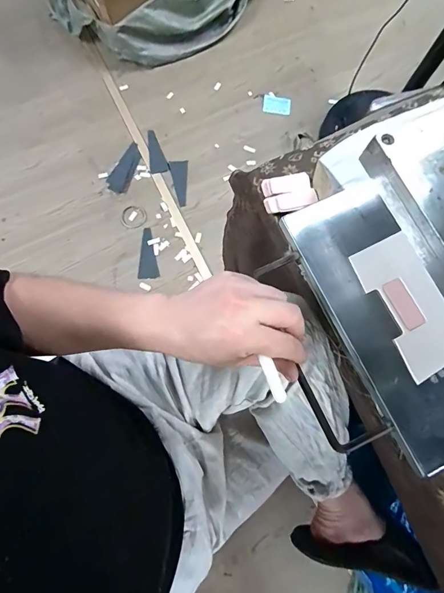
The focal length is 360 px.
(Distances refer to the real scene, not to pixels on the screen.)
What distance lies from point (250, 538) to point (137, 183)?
1.211 metres

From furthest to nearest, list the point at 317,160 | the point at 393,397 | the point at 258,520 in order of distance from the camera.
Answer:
the point at 258,520 → the point at 317,160 → the point at 393,397

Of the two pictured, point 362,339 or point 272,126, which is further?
point 272,126

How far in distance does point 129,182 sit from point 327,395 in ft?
3.594

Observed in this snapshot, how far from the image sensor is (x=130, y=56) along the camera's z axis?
1.382 meters

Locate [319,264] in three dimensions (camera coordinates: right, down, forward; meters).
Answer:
(0.101, -0.033, 0.374)

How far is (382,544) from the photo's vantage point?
2.033ft

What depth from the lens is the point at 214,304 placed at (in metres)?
0.316

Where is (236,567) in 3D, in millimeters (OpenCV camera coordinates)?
(41, 767, 1026)

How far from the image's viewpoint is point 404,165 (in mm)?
298

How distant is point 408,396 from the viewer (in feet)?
1.114

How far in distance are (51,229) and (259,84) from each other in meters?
0.955

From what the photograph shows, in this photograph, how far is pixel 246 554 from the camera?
1034 millimetres

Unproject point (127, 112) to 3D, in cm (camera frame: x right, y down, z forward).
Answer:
(-35.7, -69.3, 136.6)

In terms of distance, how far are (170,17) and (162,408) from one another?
1433mm

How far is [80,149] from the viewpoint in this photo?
1.346 meters

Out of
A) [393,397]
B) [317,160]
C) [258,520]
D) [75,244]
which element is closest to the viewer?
[393,397]

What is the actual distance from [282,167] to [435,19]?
5.060ft

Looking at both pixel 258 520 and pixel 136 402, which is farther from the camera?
pixel 258 520

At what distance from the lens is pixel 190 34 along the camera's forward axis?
139.2cm

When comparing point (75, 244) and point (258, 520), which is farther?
point (75, 244)

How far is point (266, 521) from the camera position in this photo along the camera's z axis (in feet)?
3.493

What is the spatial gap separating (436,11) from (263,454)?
1802 mm
